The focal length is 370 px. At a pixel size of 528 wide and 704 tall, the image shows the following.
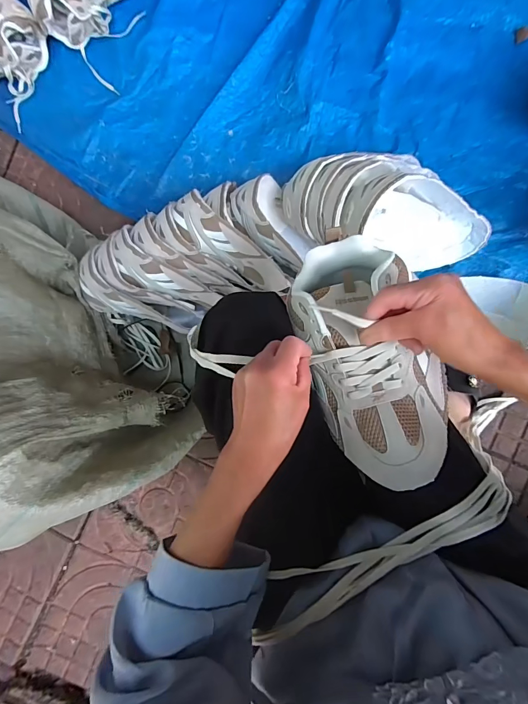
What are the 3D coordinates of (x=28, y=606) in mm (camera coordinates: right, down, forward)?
(-477, 516, 743)

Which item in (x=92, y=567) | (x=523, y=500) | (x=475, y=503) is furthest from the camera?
(x=92, y=567)

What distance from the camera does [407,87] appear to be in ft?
2.37

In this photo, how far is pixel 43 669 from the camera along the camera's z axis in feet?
2.42

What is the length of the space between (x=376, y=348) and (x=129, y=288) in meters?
0.47

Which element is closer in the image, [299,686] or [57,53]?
[299,686]

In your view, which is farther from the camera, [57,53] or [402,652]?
[57,53]

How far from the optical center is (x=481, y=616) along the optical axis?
0.29 meters

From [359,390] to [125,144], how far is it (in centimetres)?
77.5

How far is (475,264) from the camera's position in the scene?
679mm

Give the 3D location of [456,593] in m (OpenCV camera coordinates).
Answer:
(0.159, 0.199, 0.302)

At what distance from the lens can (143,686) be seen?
25.6 cm

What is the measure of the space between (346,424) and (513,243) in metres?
0.56

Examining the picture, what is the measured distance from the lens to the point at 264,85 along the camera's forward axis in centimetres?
77.3

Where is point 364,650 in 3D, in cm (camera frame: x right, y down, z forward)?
(8.5, 25.3, 31.2)

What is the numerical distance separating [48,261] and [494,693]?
2.608 feet

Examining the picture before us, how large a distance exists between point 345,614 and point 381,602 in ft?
0.12

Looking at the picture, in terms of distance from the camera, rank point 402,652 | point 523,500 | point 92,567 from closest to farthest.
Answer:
point 402,652
point 523,500
point 92,567

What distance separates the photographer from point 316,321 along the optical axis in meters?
0.35

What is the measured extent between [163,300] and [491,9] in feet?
2.75

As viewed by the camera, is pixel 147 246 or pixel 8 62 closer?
pixel 147 246

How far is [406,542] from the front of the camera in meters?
0.35

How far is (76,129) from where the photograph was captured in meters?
0.82
